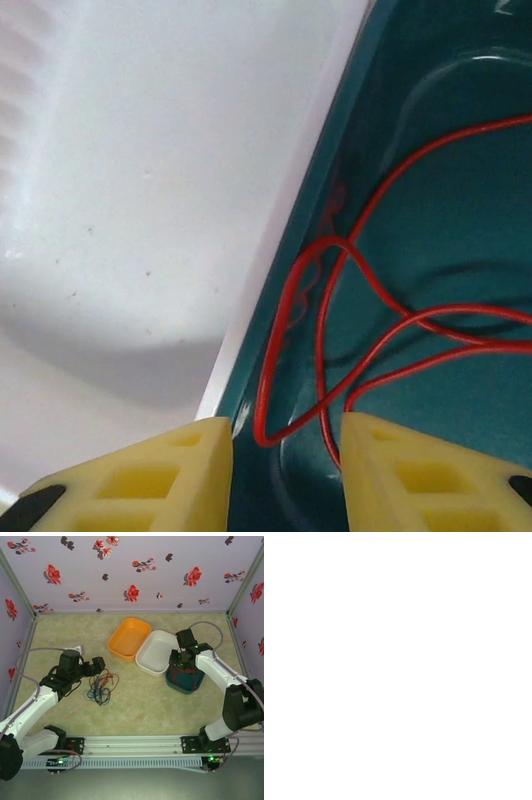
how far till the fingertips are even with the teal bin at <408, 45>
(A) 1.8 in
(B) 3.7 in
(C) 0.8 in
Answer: B
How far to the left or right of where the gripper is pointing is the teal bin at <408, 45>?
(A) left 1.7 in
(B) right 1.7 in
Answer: B
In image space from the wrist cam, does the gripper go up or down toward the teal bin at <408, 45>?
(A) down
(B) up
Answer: B
